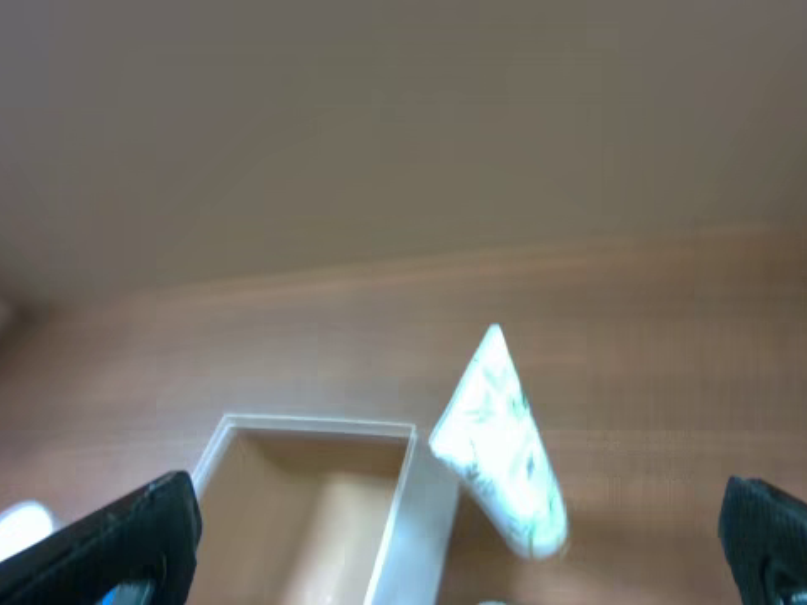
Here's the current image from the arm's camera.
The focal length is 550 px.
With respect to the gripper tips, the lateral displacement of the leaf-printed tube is 0.5 centimeters to the right.
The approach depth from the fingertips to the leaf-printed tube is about 16.2 centimeters.
